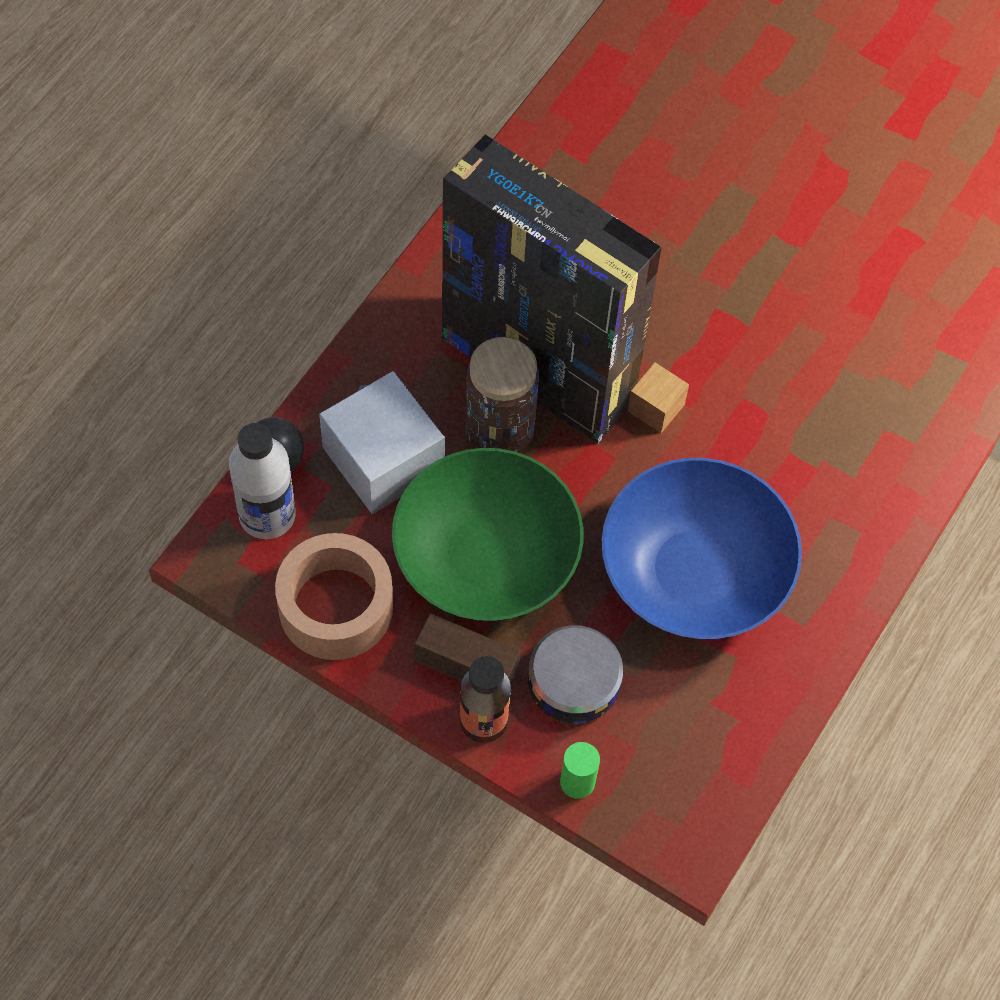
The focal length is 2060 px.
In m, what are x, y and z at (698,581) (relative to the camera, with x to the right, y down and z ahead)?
(0.185, 0.076, 1.926)

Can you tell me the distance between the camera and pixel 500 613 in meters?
1.883

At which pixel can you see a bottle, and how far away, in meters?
[484,700], 1.772 meters

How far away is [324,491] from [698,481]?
35.5 cm

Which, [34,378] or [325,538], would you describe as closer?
[325,538]

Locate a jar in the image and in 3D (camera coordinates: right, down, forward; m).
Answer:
[501,395], at (0.001, -0.095, 1.875)

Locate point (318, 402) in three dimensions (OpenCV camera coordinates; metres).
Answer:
(-0.177, -0.095, 2.005)

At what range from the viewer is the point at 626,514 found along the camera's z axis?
192.6cm

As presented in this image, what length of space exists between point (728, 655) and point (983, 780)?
1023mm

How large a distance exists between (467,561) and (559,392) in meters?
0.185

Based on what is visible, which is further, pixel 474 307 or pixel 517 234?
pixel 474 307

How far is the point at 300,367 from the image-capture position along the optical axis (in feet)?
9.997

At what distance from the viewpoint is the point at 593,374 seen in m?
1.892

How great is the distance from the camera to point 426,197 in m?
3.189

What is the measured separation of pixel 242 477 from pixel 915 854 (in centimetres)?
129.0

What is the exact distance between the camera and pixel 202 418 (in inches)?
118.28

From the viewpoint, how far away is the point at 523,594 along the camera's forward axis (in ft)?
6.259

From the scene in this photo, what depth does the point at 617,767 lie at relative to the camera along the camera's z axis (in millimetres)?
1846

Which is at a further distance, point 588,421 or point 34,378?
point 34,378
